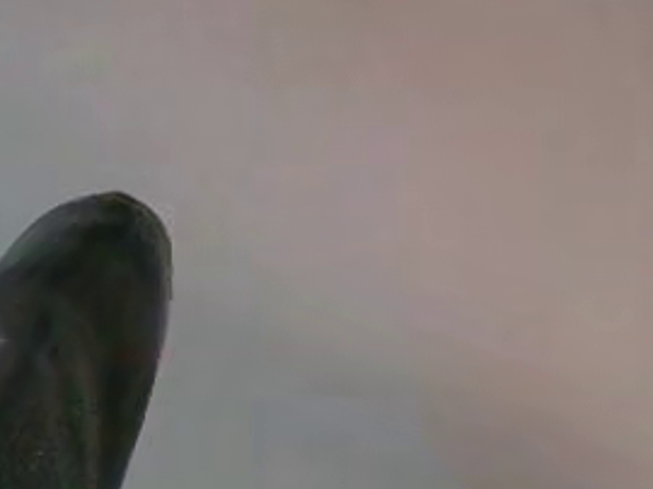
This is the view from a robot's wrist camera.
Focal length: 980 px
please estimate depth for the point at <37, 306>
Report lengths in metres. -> Close to 0.072 metres.
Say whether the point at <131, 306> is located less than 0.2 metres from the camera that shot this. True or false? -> true
